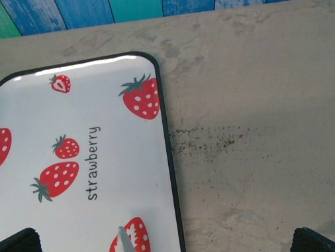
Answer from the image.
Prompt: how far forward along the approach axis is the tray located at <172, 196> relative to the finger tips
Response: About 17.0 cm along the axis.

Prompt: How far must the arm move sideways so the gripper is aligned with the tray located at <172, 196>?
Response: Looks like 0.8 cm right.

